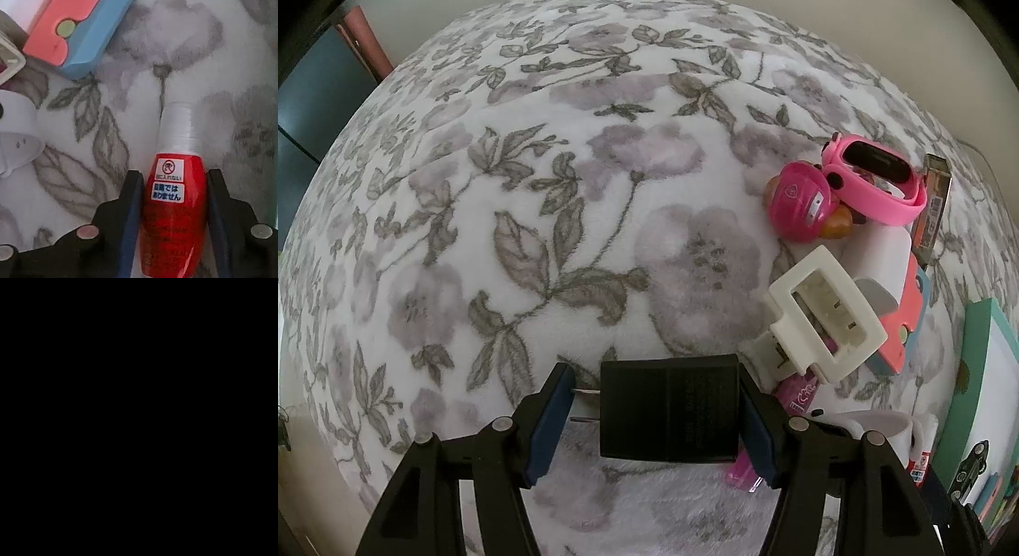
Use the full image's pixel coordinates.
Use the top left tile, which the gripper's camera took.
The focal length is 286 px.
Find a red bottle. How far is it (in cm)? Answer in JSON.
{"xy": [173, 222], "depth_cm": 9.9}
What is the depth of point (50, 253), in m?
0.066
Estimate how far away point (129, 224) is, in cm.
8.6
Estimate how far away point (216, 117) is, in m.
0.133
